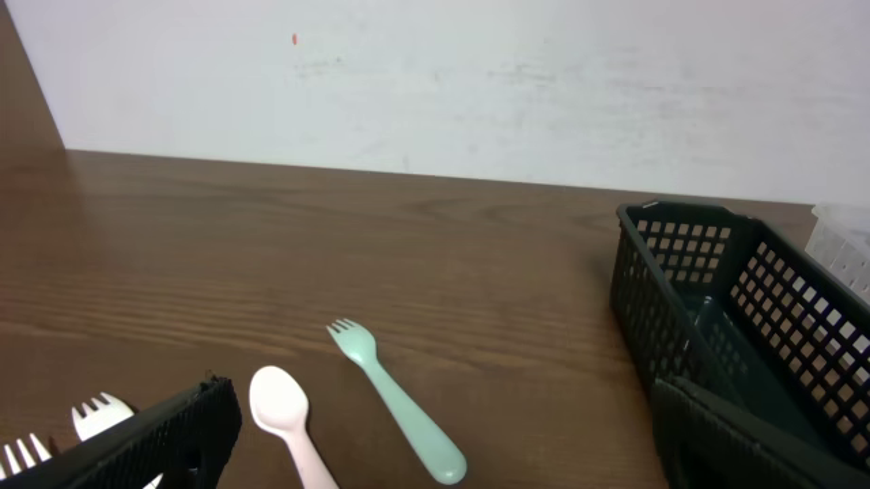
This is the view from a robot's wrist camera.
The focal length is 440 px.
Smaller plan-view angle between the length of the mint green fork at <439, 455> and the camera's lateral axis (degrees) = 54
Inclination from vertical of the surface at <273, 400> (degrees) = 86
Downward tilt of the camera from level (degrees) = 32
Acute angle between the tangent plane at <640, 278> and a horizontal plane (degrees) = 81
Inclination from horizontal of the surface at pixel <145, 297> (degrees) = 0
